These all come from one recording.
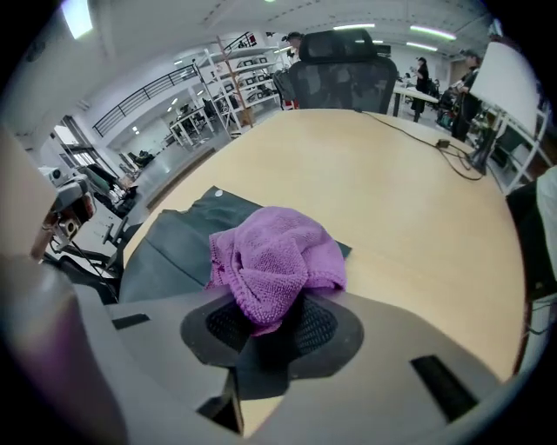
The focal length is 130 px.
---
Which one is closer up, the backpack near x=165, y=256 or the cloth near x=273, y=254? The cloth
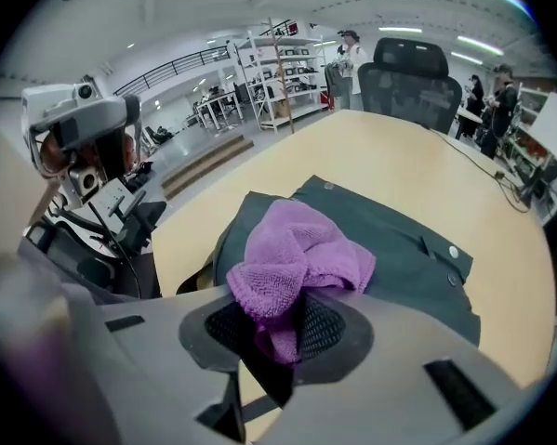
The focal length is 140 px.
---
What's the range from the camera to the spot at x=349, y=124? Approximately 17.4 inches
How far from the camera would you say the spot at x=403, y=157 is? Approximately 10.6 inches
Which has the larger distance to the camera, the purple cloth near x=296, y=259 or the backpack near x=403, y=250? The backpack
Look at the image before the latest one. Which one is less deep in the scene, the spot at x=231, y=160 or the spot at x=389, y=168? The spot at x=389, y=168
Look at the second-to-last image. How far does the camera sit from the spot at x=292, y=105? Approximately 116.9 inches
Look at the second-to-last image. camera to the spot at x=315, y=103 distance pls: Approximately 21.5 inches
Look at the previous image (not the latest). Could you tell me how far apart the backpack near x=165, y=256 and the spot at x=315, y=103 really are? Approximately 33.7 inches
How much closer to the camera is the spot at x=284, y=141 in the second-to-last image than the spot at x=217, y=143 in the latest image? 80.4 inches
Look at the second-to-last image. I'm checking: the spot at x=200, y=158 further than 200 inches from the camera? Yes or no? No
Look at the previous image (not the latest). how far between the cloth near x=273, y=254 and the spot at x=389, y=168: Approximately 11.3 inches
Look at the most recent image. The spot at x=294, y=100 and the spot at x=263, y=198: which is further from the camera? The spot at x=294, y=100
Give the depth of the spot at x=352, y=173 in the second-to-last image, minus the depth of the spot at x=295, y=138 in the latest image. -8.5 inches
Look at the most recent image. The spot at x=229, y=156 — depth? Approximately 87.9 inches
